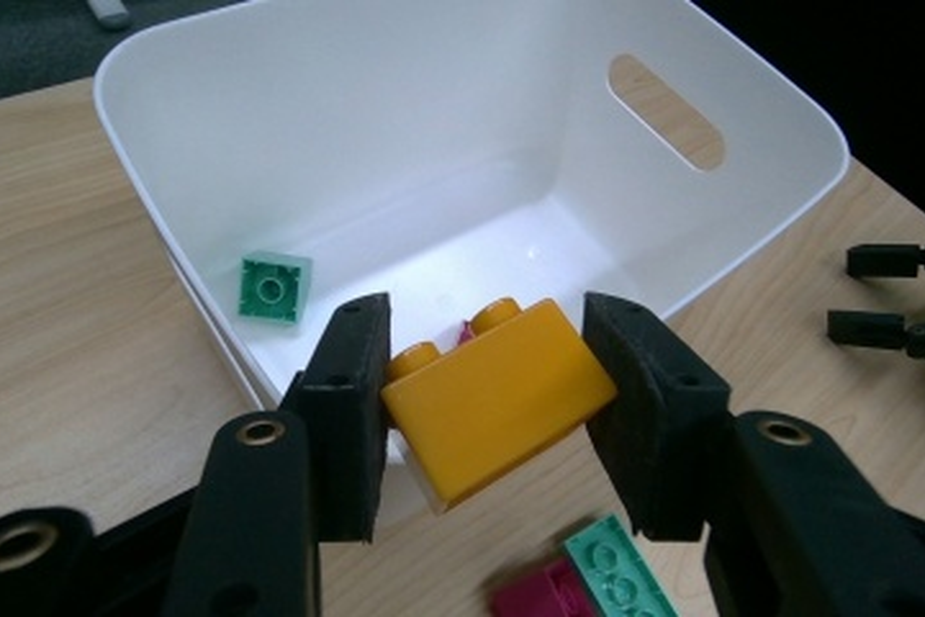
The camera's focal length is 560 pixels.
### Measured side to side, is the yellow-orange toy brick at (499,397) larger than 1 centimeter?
yes

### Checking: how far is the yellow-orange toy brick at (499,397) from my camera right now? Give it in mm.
88 millimeters

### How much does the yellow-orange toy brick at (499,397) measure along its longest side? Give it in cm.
3.3 centimeters

